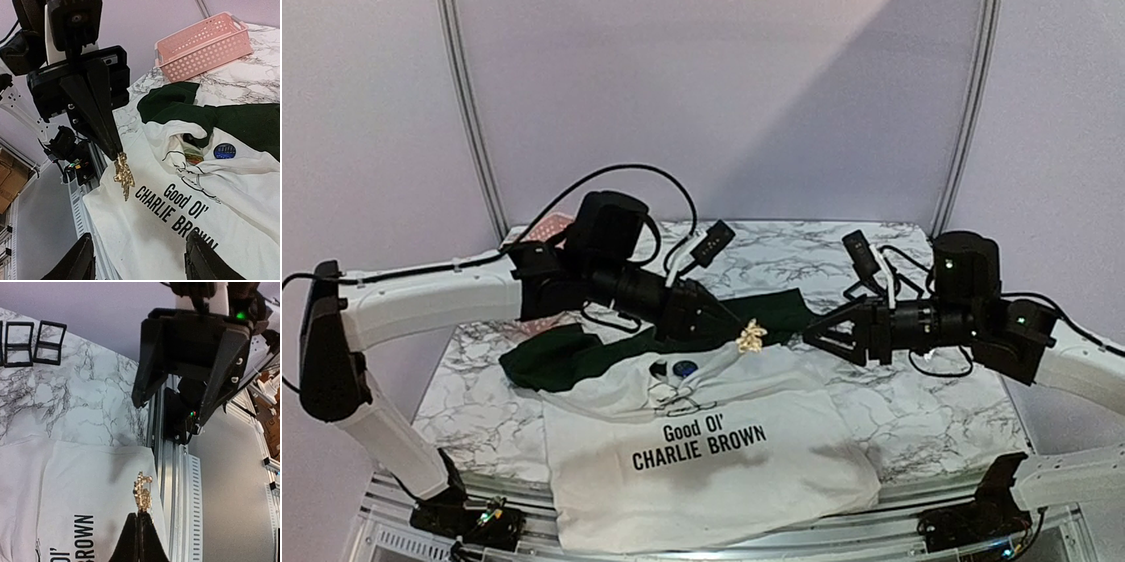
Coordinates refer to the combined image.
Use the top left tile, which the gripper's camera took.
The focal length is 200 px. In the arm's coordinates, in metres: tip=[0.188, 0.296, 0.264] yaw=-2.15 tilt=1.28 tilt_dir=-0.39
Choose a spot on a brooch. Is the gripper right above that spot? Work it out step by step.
Brooch: at (124, 173)
Where the gripper would land: (224, 269)
Error right in the picture ≈ -0.019 m
Error up in the picture ≈ 0.057 m
Picture right, in the arm's axes = (cos(yaw), sin(yaw)) = (cos(-2.15), sin(-2.15)) = (-0.547, -0.837)
Picture up, in the arm's axes = (-sin(yaw), cos(yaw)) = (0.837, -0.547)
Move = error right × picture right + error up × picture up = -0.019 × (-0.547, -0.837) + 0.057 × (0.837, -0.547) = (0.058, -0.015) m
Target = tip + move = (0.188, 0.296) + (0.058, -0.015) = (0.246, 0.281) m
Distance to move = √(0.058² + (-0.015)²) = 0.060 m
Lined up (within 0.02 m)? 0.060 ≥ 0.02, so no
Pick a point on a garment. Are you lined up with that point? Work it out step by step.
Garment: at (229, 198)
Where the gripper would land: (224, 269)
Error right in the picture ≈ 0.035 m
Error up in the picture ≈ 0.108 m
Picture right, in the arm's axes = (cos(yaw), sin(yaw)) = (cos(-2.15), sin(-2.15)) = (-0.547, -0.837)
Picture up, in the arm's axes = (-sin(yaw), cos(yaw)) = (0.837, -0.547)
Move = error right × picture right + error up × picture up = 0.035 × (-0.547, -0.837) + 0.108 × (0.837, -0.547) = (0.071, -0.088) m
Target = tip + move = (0.188, 0.296) + (0.071, -0.088) = (0.259, 0.208) m
Distance to move = √(0.071² + (-0.088)²) = 0.113 m
Lined up (within 0.02 m)? 0.113 ≥ 0.02, so no
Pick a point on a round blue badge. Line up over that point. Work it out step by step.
Round blue badge: at (224, 151)
Where the gripper would land: (224, 269)
Error right in the picture ≈ 0.052 m
Error up in the picture ≈ 0.204 m
Picture right, in the arm's axes = (cos(yaw), sin(yaw)) = (cos(-2.15), sin(-2.15)) = (-0.547, -0.837)
Picture up, in the arm's axes = (-sin(yaw), cos(yaw)) = (0.837, -0.547)
Move = error right × picture right + error up × picture up = 0.052 × (-0.547, -0.837) + 0.204 × (0.837, -0.547) = (0.142, -0.155) m
Target = tip + move = (0.188, 0.296) + (0.142, -0.155) = (0.330, 0.141) m
Distance to move = √(0.142² + (-0.155)²) = 0.210 m
Already lined up (within 0.02 m)? 0.210 ≥ 0.02, so no
